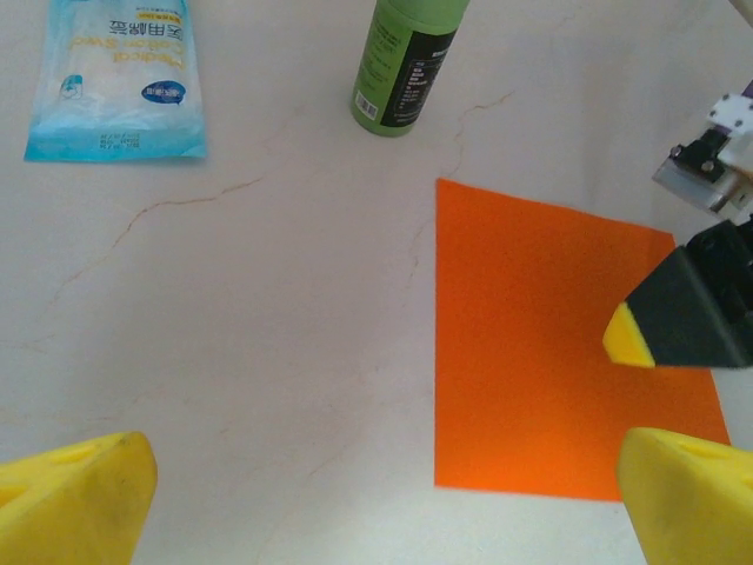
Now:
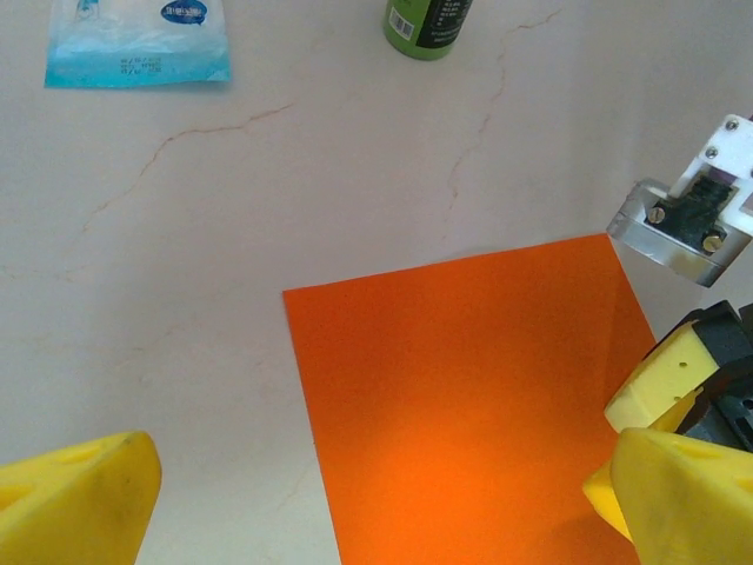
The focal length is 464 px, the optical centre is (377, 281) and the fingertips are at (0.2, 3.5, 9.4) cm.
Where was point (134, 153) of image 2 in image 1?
[109, 224]
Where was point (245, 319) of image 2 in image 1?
[210, 388]
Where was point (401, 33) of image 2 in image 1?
[367, 113]
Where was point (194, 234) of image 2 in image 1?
[165, 303]
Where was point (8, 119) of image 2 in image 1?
out of view
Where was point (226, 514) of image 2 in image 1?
out of view
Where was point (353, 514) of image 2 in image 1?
out of view
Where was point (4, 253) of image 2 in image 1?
out of view
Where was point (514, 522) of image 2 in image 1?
out of view
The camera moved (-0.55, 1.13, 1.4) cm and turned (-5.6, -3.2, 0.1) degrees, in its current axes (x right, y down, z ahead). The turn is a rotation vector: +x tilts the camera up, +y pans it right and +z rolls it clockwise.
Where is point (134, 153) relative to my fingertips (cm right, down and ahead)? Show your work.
In image 1: (109, 224)
Lens distortion: small
With the camera's turn undone = (109, 224) rotated by (5.6, 3.2, -0.1) degrees = (138, 180)
Disparity in y = 180 - 153 = 27 px
Pixels from centre = 180 - 281 = -101 px
Depth = (focal length × move down - pixels from centre × move ahead) / disparity = (464 × 1.13 - (-101) × 1.4) / 27 = (524.32 - (-141.4)) / 27 = 665.72 / 27 = 24.7 cm
Right of the camera ≈ -13.1 cm
Down from the camera ≈ -6.9 cm
Offset = (right, down, depth) - fingertips = (-13.1, -6.9, 24.7) - (0.2, 3.5, 9.4) = (-13.3, -10.4, 15.3) cm
Is that point where the fingertips would close? no
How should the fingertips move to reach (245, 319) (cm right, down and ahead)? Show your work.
In image 1: (210, 388)
Lens distortion: small
With the camera's turn undone = (210, 388) rotated by (5.6, 3.2, -0.1) degrees = (241, 340)
Disparity in y = 340 - 319 = 21 px
Pixels from centre = 340 - 281 = 59 px
Depth = (focal length × move down - pixels from centre × move ahead) / disparity = (464 × 1.13 - 59 × 1.4) / 21 = (524.32 - 82.6) / 21 = 441.72 / 21 = 21.0 cm
Right of the camera = (x - centre x) × depth / focal length = (245 - 377) × 21.0 / 464 = -6.0 cm
Down from the camera = (y - centre y) × depth / focal length = (319 - 281) × 21.0 / 464 = 1.7 cm
Offset = (right, down, depth) - fingertips = (-6.0, 1.7, 21.0) - (0.2, 3.5, 9.4) = (-6.2, -1.8, 11.6) cm
Is that point where the fingertips would close? no
